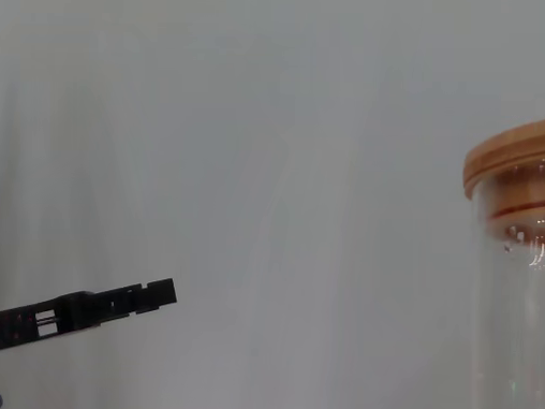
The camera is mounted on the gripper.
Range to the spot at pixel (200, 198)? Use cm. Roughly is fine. About 45 centimetres from the camera.
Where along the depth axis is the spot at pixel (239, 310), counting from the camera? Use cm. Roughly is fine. Close to 43 centimetres.
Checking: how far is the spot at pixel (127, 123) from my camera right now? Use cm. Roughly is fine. Looks like 46 centimetres.
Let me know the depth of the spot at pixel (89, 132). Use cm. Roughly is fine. I'd say 47 centimetres.
